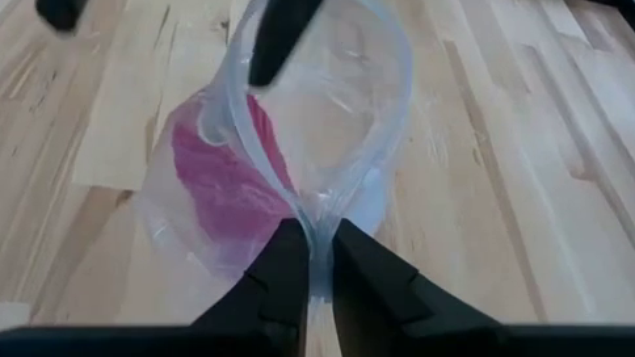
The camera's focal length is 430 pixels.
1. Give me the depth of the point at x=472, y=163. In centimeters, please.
Approx. 36.5 centimeters
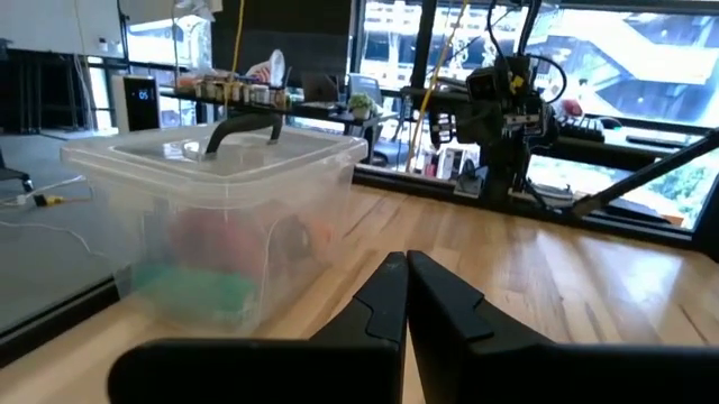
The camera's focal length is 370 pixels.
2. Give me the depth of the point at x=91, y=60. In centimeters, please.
Approx. 343.5 centimeters
